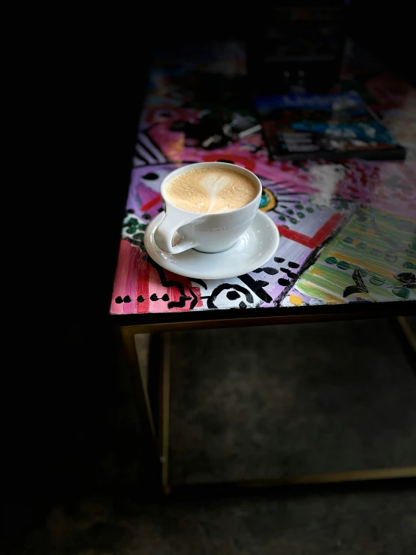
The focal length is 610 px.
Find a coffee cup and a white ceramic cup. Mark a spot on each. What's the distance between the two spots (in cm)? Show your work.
Coffee cup: pixel (206, 207), depth ≈ 67.2 cm
White ceramic cup: pixel (203, 224), depth ≈ 64.5 cm
Gap across the image ≈ 2.1 cm
Depth gap = 67.2 - 64.5 = 2.7 cm
Straight-line distance = √(gap across the image² + depth gap²) = √(2.1² + 2.7²) = 3.4 cm
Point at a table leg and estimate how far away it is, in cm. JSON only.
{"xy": [142, 405], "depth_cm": 79.3}
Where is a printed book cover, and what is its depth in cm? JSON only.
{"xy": [324, 127], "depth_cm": 93.9}
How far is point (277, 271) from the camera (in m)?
0.69
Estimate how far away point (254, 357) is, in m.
1.10
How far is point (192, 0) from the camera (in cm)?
122.3
